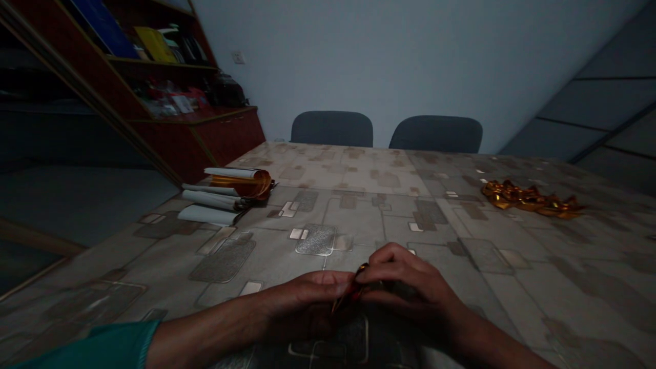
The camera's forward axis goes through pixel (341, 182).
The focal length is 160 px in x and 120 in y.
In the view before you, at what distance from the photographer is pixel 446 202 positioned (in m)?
0.418

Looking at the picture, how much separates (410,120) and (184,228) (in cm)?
86.5

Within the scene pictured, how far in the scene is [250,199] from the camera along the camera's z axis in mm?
353

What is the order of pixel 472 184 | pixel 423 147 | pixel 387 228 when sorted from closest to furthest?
1. pixel 387 228
2. pixel 472 184
3. pixel 423 147

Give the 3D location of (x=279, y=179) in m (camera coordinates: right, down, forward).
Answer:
(-0.184, -0.012, 0.482)

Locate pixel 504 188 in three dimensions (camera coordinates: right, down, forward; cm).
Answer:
(44.2, 2.3, 43.5)

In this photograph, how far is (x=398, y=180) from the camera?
498 mm

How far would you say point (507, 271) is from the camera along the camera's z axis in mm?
266

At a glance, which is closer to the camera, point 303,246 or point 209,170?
point 303,246

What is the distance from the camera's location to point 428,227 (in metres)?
0.340

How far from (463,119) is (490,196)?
510 mm

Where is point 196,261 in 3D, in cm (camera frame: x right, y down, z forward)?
(-23.4, 17.2, 26.2)

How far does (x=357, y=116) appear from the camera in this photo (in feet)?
2.508

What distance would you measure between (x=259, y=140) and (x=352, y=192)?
1.680 metres

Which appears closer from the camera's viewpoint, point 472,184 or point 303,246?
point 303,246

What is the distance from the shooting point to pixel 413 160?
2.079ft

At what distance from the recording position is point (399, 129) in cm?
72.9

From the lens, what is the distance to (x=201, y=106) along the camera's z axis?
1316mm

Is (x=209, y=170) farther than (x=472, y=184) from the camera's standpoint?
No

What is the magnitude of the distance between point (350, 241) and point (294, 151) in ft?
1.722

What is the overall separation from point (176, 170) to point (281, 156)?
1126mm

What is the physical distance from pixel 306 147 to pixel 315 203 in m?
0.425

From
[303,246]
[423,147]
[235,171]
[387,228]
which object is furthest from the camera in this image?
[423,147]
